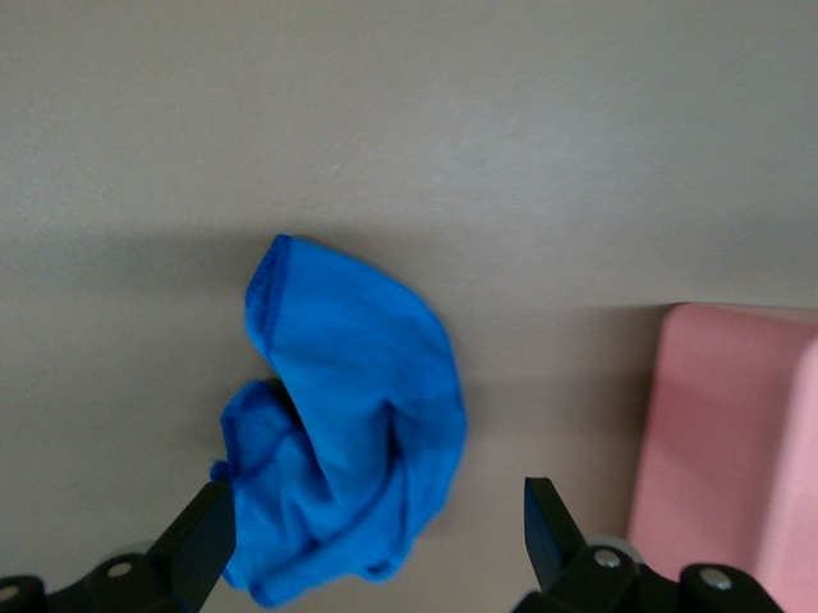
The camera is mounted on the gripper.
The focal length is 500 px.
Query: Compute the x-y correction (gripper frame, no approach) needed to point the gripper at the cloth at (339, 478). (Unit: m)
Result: left: 0.021 m / down: 0.023 m
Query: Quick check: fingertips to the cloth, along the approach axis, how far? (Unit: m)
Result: 0.056 m
